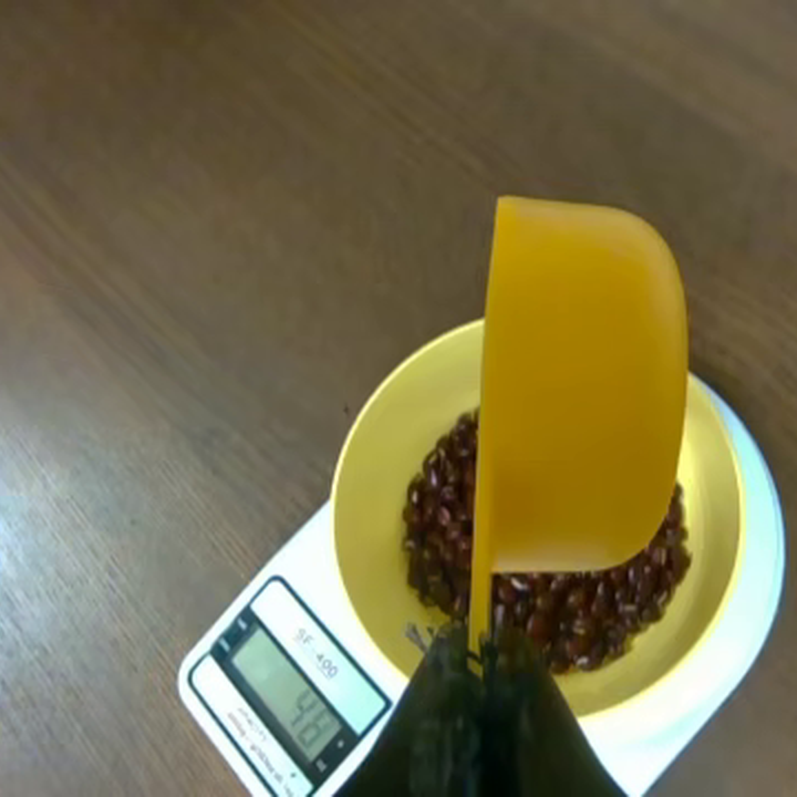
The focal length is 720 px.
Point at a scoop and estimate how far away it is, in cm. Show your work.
Position in the image: (583, 317)
Opposite edges: (481, 422), (680, 434)
Apparent span = √((680 − 481)² + (434 − 422)²) = 199 px
Actual span ≈ 3.1 cm
Depth = focal length × actual span / apparent span = 720 × 3.1 / 199 = 11.2 cm
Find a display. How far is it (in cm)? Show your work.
Position in the image: (280, 685)
Opposite edges: (243, 644), (327, 744)
Apparent span = √((327 − 243)² + (744 − 644)²) = 131 px
Actual span ≈ 4.9 cm
Depth = focal length × actual span / apparent span = 720 × 4.9 / 131 = 26.9 cm
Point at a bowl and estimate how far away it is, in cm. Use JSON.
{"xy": [426, 395], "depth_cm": 24.0}
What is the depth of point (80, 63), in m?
0.428
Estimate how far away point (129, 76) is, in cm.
41.7
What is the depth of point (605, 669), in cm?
21.7
